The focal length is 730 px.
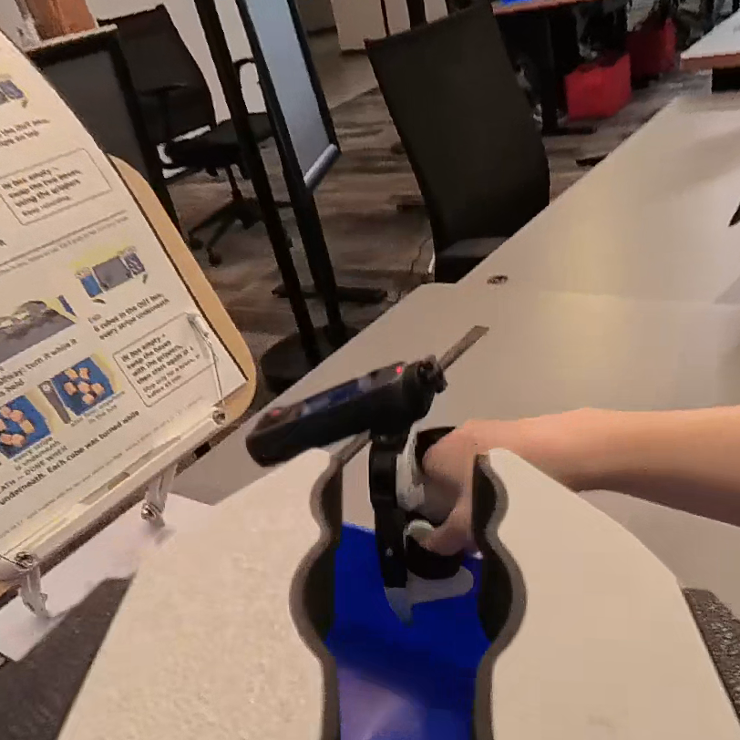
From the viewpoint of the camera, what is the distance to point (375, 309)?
3012 mm

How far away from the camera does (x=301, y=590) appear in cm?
9.0

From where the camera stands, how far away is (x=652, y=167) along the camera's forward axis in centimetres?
155.1

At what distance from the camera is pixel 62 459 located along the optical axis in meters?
0.543

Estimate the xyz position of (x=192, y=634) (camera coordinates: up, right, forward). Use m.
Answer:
(-0.032, -0.021, 0.083)

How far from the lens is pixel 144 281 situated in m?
0.625

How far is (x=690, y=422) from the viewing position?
392 mm

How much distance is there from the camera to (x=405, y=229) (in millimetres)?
3767

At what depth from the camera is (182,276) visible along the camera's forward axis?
651 millimetres

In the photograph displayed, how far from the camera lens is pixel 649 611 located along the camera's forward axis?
0.278 ft
